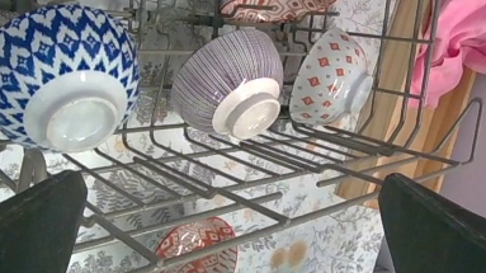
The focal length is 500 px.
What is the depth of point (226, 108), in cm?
42.2
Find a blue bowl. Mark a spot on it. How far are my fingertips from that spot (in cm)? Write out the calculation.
Where the fingertips would meet: pixel (229, 168), depth ≈ 14.9 cm
Blue bowl: pixel (61, 74), depth ≈ 30.7 cm
Ahead = object depth − fingertip depth = 30.7 − 14.9 = 15.8 cm
Right of the fingertips ≈ -10.9 cm
Down from the fingertips ≈ -3.9 cm
Distance = √(ahead² + right² + down²) = √(15.8² + (-10.9)² + (-3.9)²) = 19.6 cm
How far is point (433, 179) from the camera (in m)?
0.870
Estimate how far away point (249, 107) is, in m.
0.419
